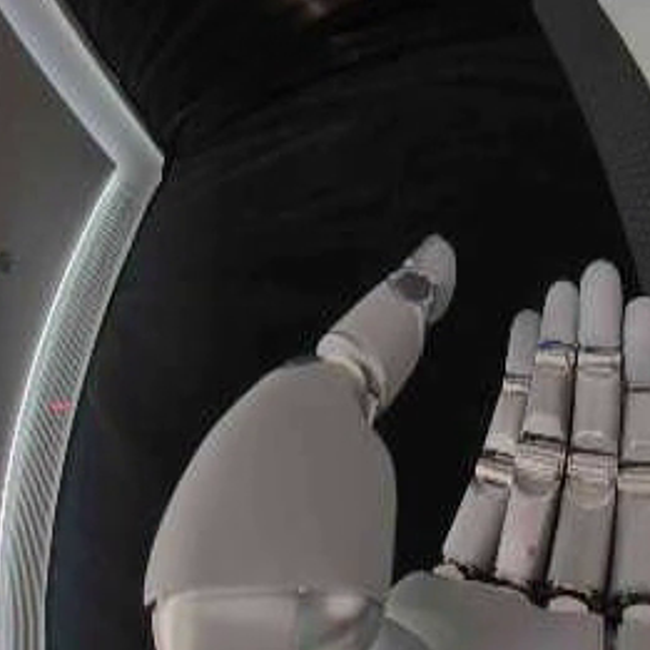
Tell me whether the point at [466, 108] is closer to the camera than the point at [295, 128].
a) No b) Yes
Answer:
b
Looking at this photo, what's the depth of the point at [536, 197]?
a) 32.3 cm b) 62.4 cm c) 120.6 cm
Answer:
b
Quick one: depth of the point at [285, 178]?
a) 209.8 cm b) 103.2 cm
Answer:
b
